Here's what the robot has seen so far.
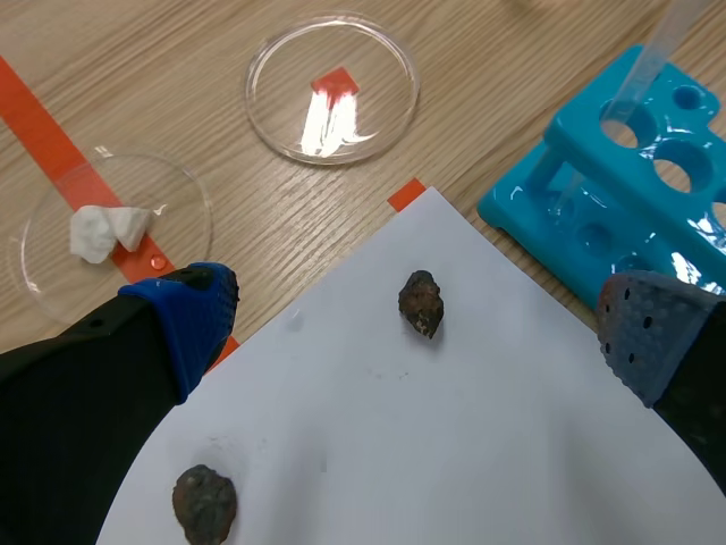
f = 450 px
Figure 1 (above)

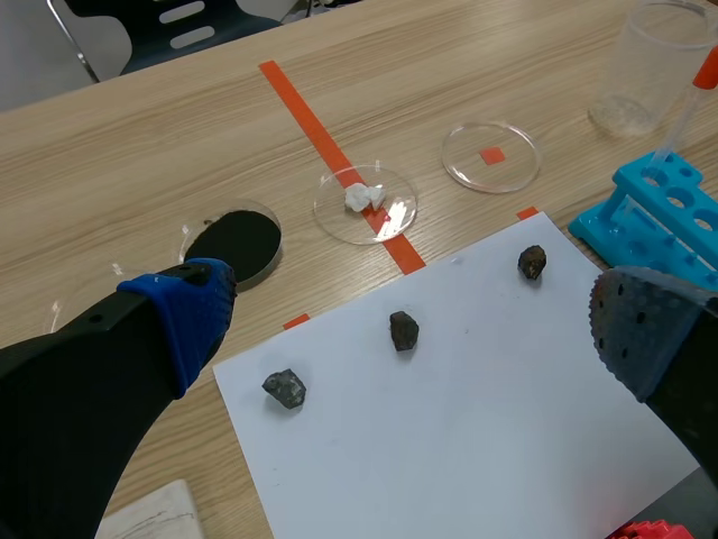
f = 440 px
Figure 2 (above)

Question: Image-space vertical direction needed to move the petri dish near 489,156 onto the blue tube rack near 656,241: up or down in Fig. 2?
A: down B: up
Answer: A

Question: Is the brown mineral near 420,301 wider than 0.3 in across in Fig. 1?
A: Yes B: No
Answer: A

